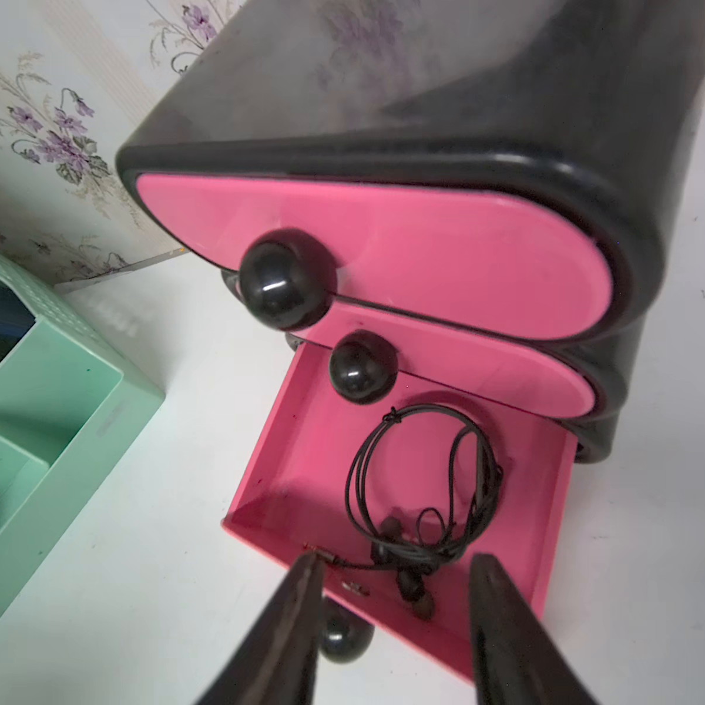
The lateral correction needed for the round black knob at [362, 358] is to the left.
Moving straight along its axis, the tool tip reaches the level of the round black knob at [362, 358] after 3.3 inches.
